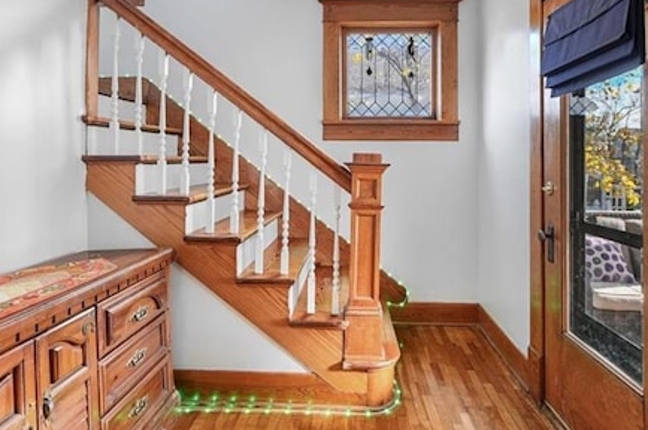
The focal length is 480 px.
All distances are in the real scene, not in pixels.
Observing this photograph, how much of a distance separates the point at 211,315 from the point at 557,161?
5.79ft

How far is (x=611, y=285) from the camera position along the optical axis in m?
1.78

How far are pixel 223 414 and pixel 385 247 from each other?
1715mm

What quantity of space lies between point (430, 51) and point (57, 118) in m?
2.55

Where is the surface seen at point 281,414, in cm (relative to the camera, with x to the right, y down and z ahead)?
(-20, 93, 233)

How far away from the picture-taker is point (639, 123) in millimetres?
1555

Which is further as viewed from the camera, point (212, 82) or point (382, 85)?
point (382, 85)

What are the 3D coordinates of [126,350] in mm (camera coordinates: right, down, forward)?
(-770, 524, 1943)

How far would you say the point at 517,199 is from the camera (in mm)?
2689

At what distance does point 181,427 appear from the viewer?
2.24 meters

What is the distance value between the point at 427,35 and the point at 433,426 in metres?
2.67

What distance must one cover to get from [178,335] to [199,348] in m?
0.12

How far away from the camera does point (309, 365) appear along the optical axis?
2.35 m

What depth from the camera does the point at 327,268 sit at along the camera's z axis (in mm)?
3315

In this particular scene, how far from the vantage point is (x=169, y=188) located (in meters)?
2.83

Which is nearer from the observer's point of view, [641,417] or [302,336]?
[641,417]

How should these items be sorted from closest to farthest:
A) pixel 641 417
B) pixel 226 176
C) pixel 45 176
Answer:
pixel 641 417, pixel 45 176, pixel 226 176

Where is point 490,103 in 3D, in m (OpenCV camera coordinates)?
(1.12, -0.75, 3.17)

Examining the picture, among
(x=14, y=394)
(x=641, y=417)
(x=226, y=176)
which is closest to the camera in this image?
(x=14, y=394)

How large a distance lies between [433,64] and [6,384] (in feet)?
10.5

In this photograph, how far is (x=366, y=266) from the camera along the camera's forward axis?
2281 mm

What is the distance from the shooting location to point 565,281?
6.87 feet
